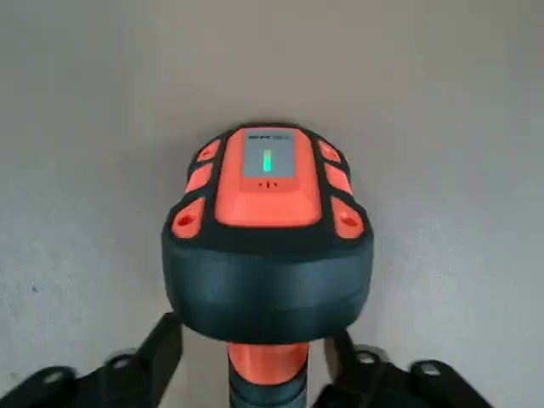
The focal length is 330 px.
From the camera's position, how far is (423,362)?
0.329 ft

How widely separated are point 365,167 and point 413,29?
6.9 centimetres

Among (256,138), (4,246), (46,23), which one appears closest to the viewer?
(256,138)

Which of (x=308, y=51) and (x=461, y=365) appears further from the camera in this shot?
(x=461, y=365)

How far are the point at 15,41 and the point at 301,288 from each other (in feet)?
0.591

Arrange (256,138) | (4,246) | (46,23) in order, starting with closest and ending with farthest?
(256,138) → (46,23) → (4,246)

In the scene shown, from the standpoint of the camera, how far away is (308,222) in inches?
3.79

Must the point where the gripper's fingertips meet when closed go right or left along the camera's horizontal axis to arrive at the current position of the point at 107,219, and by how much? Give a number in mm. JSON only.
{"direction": "left", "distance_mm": 79}

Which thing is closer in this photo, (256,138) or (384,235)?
(256,138)

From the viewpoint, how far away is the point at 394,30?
0.157 m

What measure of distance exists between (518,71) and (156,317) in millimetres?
227

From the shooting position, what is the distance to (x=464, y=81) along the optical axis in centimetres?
16.1

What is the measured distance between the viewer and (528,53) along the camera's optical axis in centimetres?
15.9

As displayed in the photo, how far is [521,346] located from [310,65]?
196mm

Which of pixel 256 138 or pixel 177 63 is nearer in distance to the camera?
pixel 256 138

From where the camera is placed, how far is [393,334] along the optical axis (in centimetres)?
18.6

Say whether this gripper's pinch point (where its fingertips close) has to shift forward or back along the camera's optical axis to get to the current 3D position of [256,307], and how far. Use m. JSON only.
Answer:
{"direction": "back", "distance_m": 0.069}

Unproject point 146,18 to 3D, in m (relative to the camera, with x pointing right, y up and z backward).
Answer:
(-0.060, 0.089, -0.156)

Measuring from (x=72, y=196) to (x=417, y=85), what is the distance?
0.608 ft

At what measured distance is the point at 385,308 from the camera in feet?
0.602

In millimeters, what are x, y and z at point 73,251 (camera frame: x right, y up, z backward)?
(-108, -25, -177)

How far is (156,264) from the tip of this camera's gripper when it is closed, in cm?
6.3

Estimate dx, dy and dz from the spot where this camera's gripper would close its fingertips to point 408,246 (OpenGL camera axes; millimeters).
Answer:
(81, 32, -21)

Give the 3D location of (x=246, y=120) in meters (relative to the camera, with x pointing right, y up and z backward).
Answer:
(-0.013, 0.043, -0.164)

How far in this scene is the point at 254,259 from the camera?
0.282ft

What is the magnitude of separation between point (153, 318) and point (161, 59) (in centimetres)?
13.7

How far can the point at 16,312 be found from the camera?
0.601 feet
